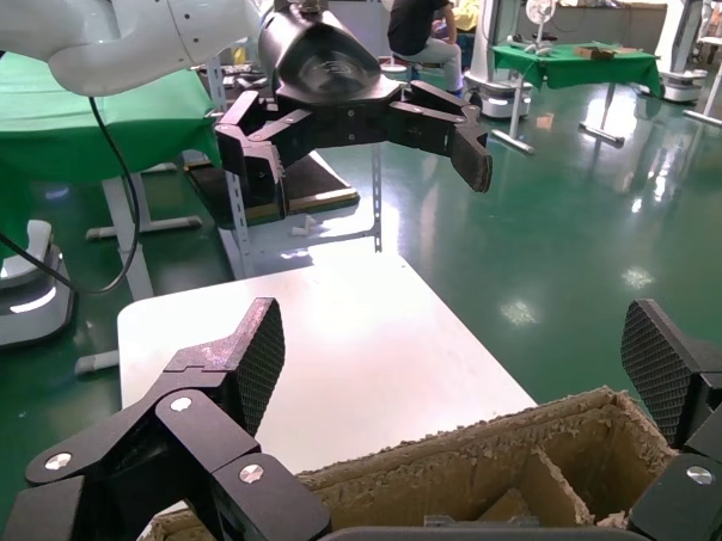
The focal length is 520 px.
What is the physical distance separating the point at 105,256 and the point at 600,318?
2226 millimetres

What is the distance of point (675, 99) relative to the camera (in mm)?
5075

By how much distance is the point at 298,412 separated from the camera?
0.827 metres

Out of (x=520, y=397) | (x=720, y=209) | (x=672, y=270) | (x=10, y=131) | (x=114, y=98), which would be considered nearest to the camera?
(x=520, y=397)

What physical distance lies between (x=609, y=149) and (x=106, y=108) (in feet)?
11.680

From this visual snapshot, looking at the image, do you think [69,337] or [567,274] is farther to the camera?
[567,274]

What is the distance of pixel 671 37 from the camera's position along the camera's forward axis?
5.025 meters

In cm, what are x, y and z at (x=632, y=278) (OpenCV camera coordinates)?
(130.5, 3.9, 236.9)

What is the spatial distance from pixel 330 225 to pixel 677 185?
259.1 centimetres

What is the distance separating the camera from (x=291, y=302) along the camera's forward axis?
1.067 metres

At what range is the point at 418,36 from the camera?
14.269 feet

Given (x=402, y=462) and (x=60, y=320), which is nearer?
(x=402, y=462)

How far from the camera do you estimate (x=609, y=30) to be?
699.4 cm

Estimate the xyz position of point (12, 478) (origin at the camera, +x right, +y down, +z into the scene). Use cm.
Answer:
(-93.6, 56.5, 150.0)

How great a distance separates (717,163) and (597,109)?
4.838 feet

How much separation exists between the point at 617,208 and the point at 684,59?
321.7cm

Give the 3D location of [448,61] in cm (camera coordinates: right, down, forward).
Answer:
(81.9, -192.9, 478.5)

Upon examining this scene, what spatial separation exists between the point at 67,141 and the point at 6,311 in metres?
0.806

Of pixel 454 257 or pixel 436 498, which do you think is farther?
pixel 454 257

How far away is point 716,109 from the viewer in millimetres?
4819

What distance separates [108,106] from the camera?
1.449 metres

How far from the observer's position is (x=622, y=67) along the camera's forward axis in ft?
11.835

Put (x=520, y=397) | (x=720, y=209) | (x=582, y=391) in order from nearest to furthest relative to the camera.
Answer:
1. (x=520, y=397)
2. (x=582, y=391)
3. (x=720, y=209)
